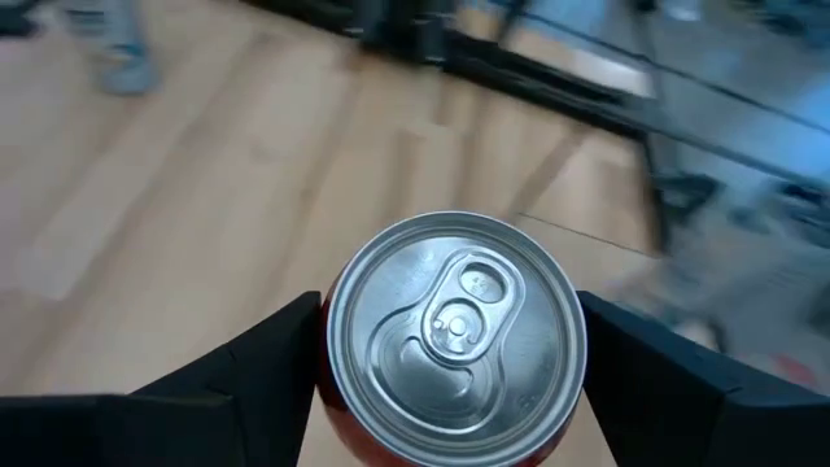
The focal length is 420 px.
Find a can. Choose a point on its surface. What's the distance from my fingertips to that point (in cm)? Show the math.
Where the fingertips would meet: pixel (452, 308), depth ≈ 10.9 cm
Can: pixel (454, 357), depth ≈ 8.6 cm
Forward = object depth - fingertip depth = 8.6 - 10.9 = -2.3 cm
Right of the fingertips ≈ -0.2 cm
Down from the fingertips ≈ 0.6 cm
Straight-line distance = √(forward² + right² + down²) = √((-2.3)² + (-0.2)² + 0.6²) = 2.4 cm
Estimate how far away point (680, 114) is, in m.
2.324
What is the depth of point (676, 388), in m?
0.067
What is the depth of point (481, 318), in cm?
9.1
